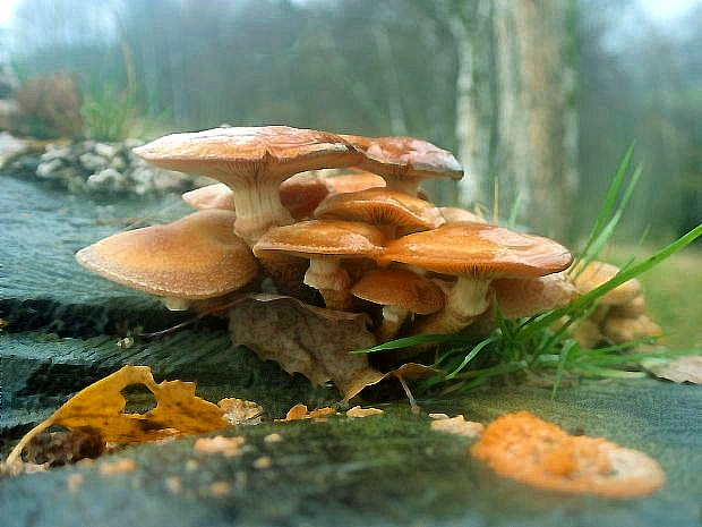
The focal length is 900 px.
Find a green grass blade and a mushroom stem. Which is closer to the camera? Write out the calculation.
Green grass blade: pixel (609, 201), depth: about 28.8 cm
Mushroom stem: pixel (457, 307), depth: about 25.6 cm
Compare the depths: 25.6 < 28.8
Answer: mushroom stem
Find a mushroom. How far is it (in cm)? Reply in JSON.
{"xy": [251, 164], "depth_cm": 24.0}
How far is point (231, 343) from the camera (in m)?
0.276
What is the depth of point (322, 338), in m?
0.262
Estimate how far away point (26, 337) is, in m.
0.269
